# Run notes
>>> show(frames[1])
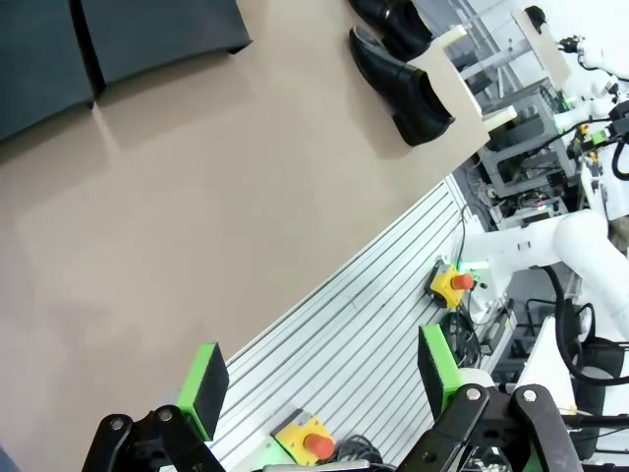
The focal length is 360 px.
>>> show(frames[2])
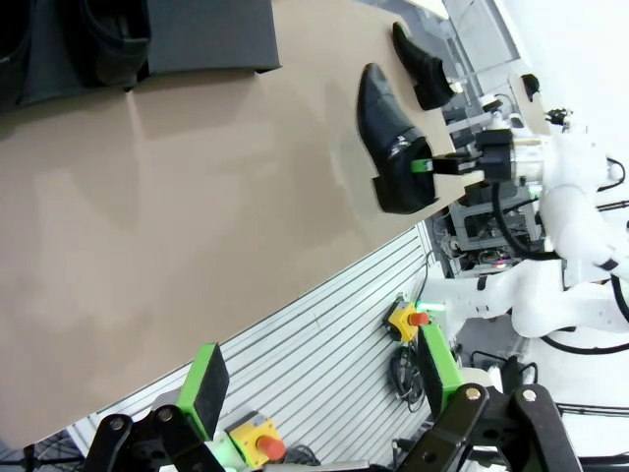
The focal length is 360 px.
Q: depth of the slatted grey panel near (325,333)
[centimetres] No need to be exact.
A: 76 centimetres
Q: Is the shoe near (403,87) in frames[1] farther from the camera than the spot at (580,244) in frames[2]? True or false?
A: True
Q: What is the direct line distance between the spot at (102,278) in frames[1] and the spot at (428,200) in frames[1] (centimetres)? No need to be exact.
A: 78 centimetres
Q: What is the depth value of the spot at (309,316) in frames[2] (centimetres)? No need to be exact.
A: 74 centimetres
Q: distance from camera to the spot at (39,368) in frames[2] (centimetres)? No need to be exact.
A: 29 centimetres
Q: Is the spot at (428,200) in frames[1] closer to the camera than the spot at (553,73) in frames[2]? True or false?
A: True
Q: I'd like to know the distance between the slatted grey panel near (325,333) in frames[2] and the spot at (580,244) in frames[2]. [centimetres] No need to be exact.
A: 54 centimetres
